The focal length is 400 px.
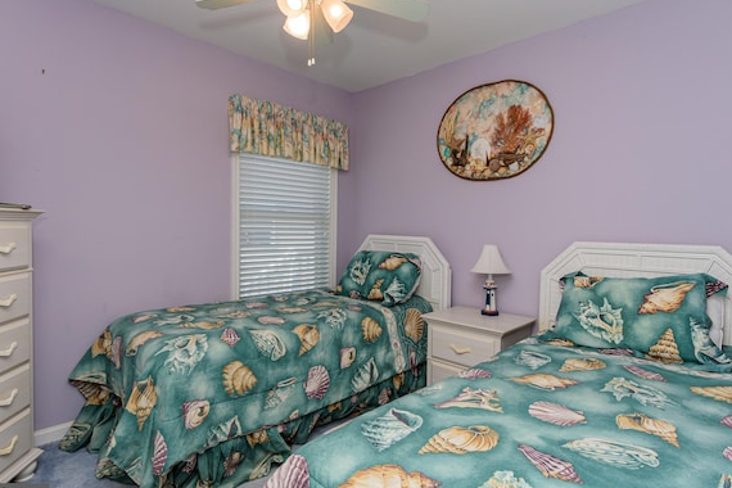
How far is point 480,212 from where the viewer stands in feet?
10.0

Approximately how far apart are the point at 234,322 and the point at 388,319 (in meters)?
1.04

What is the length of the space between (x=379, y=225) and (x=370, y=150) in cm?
72

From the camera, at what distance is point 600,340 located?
1.95m

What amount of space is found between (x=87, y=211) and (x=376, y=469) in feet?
7.87

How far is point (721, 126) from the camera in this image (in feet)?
6.82

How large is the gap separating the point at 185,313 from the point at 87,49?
171 cm

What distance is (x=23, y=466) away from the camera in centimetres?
192

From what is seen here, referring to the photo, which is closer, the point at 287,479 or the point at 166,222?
the point at 287,479

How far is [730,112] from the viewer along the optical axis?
6.74 ft

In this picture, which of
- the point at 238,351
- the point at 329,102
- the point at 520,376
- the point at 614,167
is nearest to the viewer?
the point at 520,376

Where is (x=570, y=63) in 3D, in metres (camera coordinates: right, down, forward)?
(1.33, -1.17, 2.58)

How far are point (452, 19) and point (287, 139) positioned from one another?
1.56m

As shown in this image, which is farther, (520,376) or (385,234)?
(385,234)

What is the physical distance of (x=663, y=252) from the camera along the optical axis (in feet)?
7.25

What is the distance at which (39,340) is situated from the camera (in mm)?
2334

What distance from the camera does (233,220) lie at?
3.16 meters

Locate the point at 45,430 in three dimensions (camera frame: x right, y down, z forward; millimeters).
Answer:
(-1842, 1074, 2371)

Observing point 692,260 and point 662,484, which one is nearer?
point 662,484

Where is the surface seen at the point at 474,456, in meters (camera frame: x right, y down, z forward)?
(0.27, 0.53, 1.02)

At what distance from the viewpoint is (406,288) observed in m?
3.06

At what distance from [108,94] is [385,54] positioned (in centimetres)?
191

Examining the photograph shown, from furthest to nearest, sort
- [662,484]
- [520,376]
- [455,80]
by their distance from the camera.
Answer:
[455,80] > [520,376] > [662,484]
